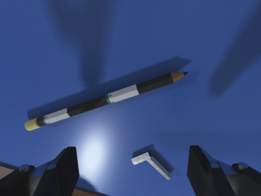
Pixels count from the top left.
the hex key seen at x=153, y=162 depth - 0.152 metres
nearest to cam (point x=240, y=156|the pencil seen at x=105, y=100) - the pencil seen at x=105, y=100
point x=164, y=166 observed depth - 0.166 metres
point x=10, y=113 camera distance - 0.131 metres
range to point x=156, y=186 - 0.189 metres
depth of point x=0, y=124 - 0.139 metres
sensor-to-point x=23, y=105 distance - 0.127 metres
